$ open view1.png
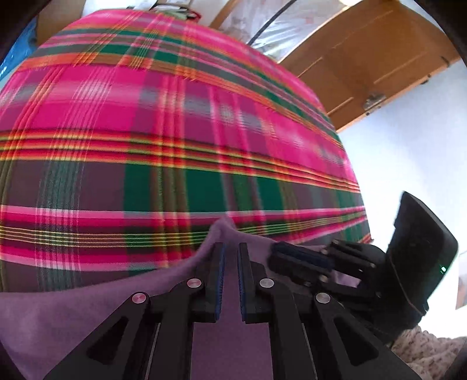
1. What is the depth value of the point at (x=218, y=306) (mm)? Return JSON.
{"estimate_mm": 67}
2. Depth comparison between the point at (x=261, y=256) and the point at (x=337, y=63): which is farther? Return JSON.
{"estimate": "point at (x=337, y=63)"}
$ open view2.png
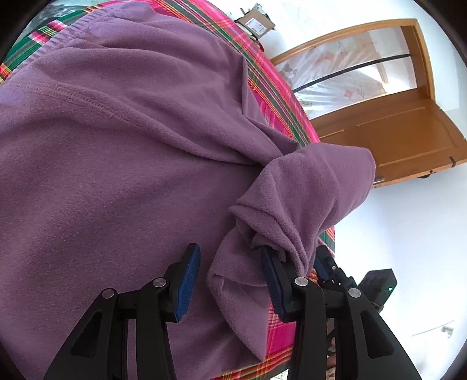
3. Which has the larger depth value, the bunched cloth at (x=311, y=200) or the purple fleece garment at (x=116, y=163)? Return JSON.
{"estimate": "bunched cloth"}
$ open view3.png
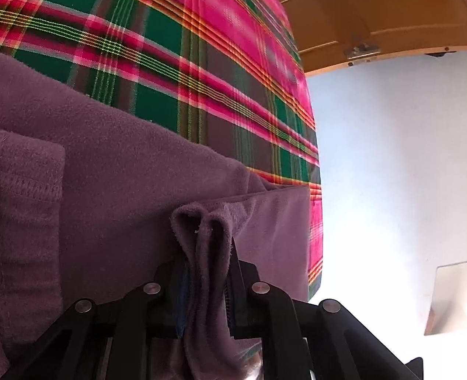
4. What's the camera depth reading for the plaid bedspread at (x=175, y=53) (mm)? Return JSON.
{"estimate_mm": 145}
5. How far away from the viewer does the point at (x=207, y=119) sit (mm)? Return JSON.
{"estimate_mm": 169}
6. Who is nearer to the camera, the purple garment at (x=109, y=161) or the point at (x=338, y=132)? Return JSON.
{"estimate": "purple garment at (x=109, y=161)"}
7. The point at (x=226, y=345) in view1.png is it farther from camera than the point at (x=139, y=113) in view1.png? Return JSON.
{"estimate": false}
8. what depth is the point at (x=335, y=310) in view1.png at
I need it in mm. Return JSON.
{"estimate_mm": 54}
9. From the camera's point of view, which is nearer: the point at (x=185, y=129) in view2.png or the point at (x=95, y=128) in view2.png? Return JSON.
{"estimate": "point at (x=95, y=128) in view2.png"}
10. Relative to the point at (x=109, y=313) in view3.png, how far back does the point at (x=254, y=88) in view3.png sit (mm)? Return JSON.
{"estimate_mm": 176}
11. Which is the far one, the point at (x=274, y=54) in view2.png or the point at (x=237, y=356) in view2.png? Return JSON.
{"estimate": "point at (x=274, y=54) in view2.png"}
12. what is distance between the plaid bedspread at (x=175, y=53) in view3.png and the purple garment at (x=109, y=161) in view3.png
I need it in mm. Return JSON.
{"estimate_mm": 105}
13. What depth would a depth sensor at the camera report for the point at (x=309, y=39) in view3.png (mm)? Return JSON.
{"estimate_mm": 964}
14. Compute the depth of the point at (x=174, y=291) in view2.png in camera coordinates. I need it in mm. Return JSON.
{"estimate_mm": 72}
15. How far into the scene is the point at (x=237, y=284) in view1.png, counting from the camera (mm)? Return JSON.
{"estimate_mm": 124}
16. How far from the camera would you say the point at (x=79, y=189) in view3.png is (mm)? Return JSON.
{"estimate_mm": 79}
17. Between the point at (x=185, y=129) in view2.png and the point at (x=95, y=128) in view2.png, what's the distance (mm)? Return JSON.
{"estimate_mm": 68}
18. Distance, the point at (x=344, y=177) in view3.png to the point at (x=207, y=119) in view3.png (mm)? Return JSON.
{"estimate_mm": 1108}
